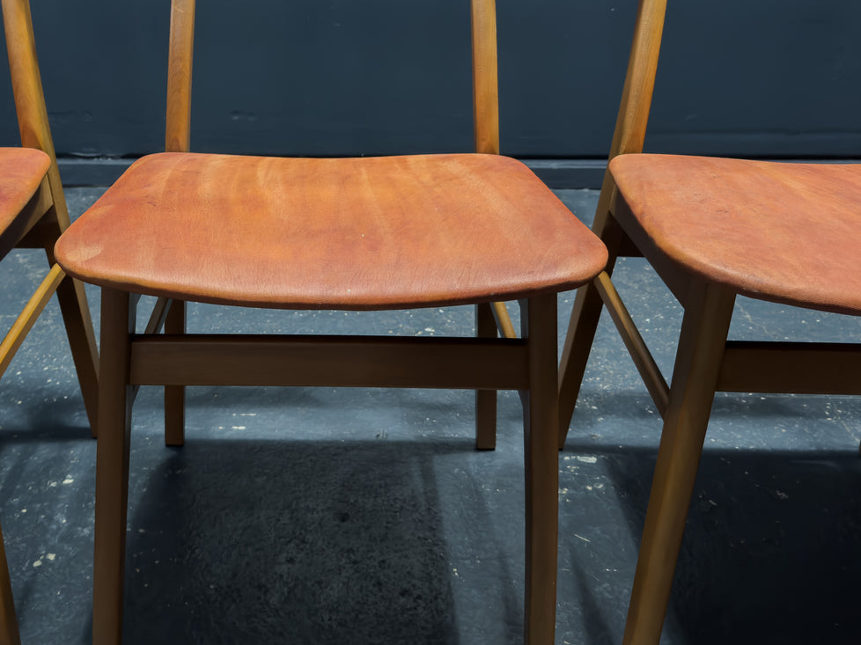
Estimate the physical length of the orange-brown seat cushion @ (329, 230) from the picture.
Roughly 432 mm.
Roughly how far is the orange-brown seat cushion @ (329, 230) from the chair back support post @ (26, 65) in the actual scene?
About 418 mm.
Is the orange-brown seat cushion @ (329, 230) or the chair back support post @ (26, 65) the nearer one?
The orange-brown seat cushion is in front.
